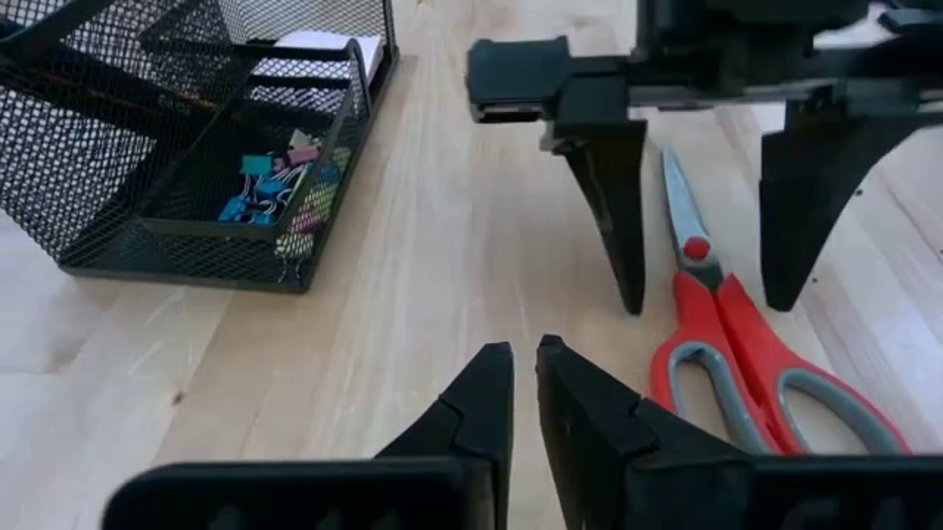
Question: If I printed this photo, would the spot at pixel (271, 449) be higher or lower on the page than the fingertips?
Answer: Lower.

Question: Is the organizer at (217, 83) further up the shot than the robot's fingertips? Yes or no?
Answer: Yes.

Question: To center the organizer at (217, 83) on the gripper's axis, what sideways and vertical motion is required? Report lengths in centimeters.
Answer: 14.1 to the left, 6.3 up

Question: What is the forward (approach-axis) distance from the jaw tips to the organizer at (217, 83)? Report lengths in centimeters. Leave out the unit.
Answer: 16.0

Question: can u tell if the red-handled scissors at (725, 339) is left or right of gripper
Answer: right

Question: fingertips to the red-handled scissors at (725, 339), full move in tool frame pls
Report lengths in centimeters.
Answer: 8.4 to the right, 3.0 down, 6.2 forward

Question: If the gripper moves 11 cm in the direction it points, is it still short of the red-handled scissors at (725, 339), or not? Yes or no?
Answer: No.

